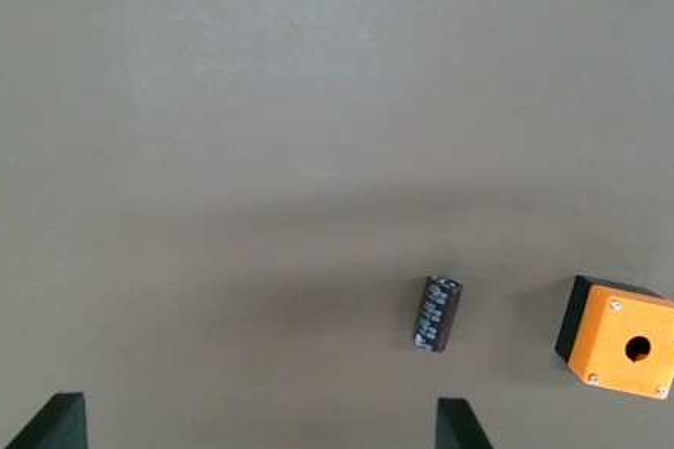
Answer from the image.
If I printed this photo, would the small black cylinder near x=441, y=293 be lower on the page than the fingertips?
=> No.
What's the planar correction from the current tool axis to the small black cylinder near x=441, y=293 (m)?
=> It's 0.132 m right and 0.066 m down.
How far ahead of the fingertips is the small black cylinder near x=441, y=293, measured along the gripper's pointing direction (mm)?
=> The small black cylinder near x=441, y=293 is 347 mm ahead.
